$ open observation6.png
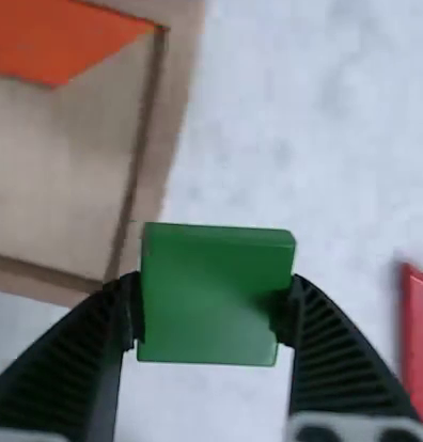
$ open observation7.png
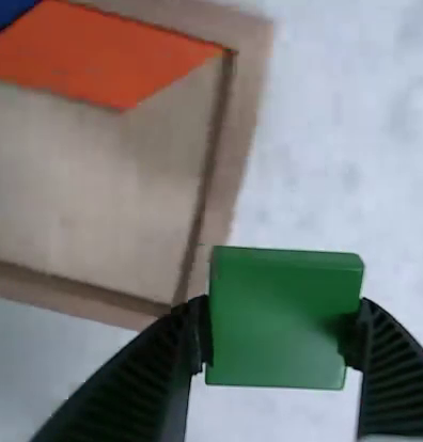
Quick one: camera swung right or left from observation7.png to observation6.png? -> Right
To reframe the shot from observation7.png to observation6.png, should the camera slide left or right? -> Right
